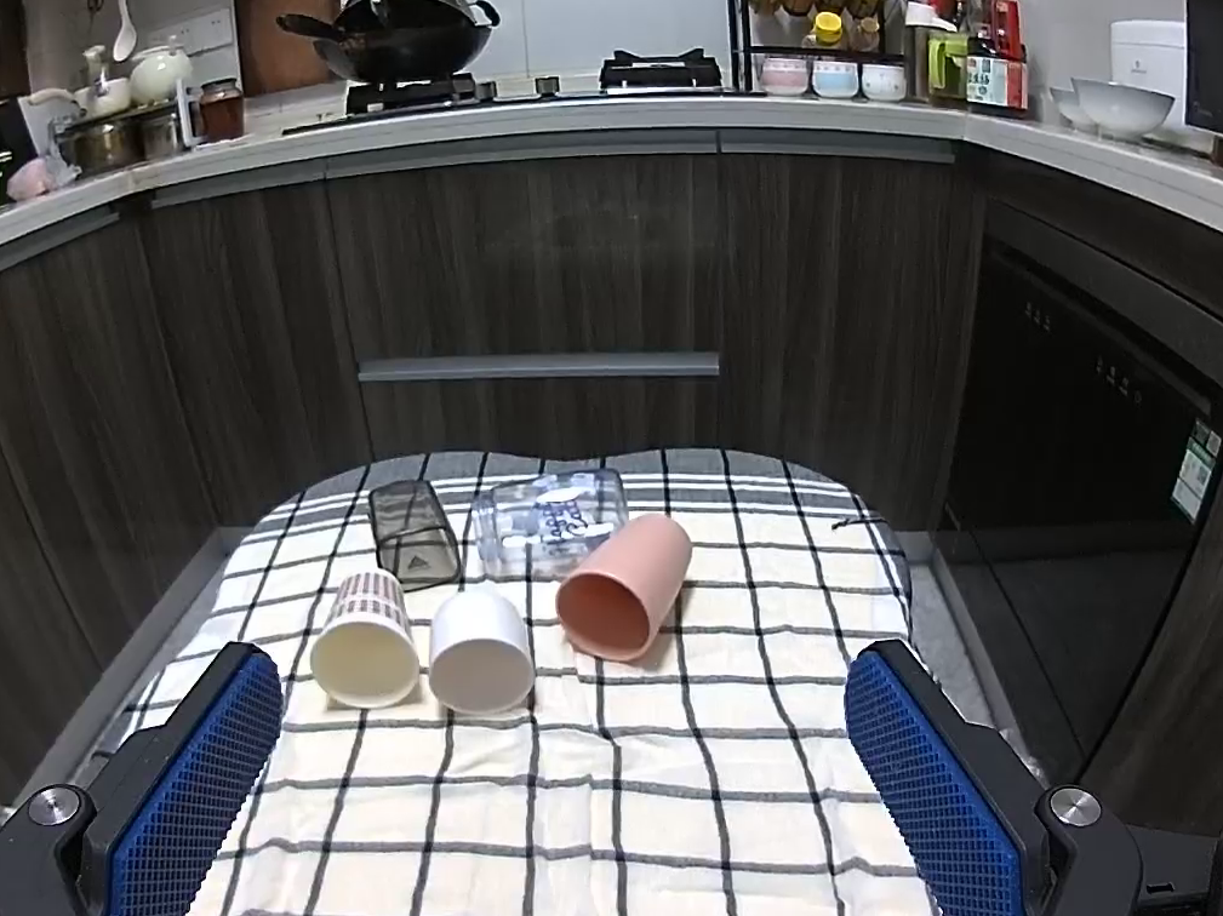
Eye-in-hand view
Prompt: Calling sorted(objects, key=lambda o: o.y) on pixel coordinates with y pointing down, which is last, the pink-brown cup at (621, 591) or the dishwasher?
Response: the pink-brown cup

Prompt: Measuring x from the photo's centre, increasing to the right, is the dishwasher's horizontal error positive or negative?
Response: positive

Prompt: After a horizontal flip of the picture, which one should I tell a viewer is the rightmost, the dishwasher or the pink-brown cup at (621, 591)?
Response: the pink-brown cup

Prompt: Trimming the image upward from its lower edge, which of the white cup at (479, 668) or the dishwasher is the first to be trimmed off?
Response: the white cup

